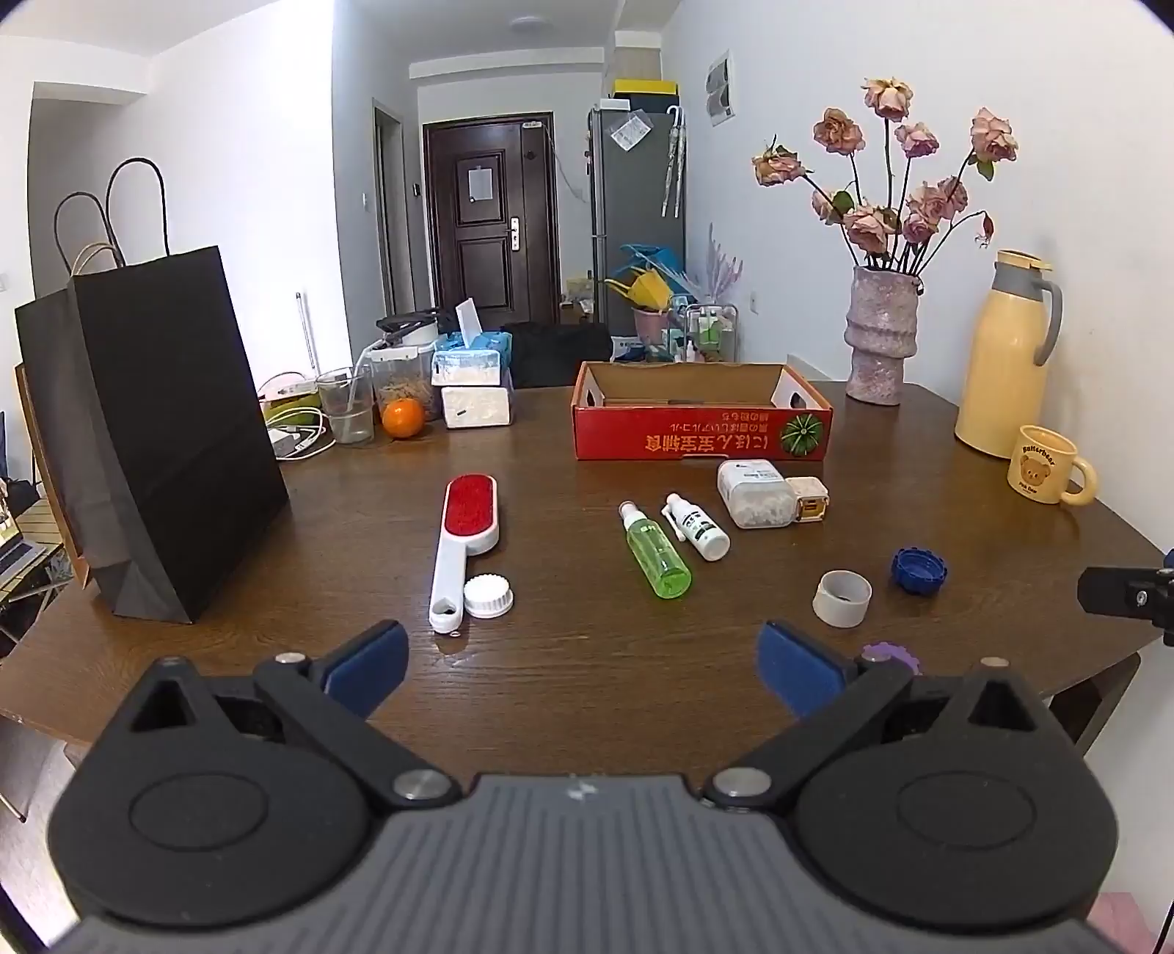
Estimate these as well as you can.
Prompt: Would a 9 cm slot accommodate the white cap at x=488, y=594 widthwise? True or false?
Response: True.

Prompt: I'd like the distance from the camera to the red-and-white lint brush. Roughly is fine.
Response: 49 cm.

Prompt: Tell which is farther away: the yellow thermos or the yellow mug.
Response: The yellow thermos.

